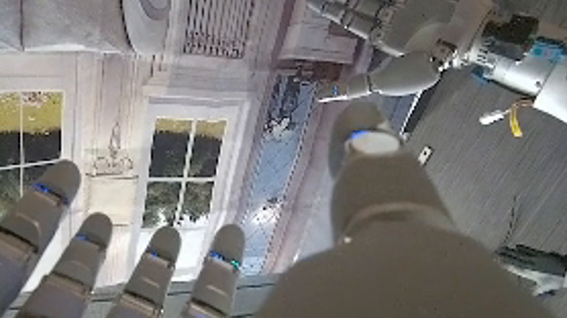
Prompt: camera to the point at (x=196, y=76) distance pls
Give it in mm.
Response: Close to 919 mm.

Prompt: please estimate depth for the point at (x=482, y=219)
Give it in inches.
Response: The depth is 88.5 in.

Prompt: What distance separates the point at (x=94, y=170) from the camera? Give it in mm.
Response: The camera is 869 mm from the point at (x=94, y=170).

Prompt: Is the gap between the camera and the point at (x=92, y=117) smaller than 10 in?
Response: no

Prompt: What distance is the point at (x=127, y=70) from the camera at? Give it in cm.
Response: It's 83.4 cm away.

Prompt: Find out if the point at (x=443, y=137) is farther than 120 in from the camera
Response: no

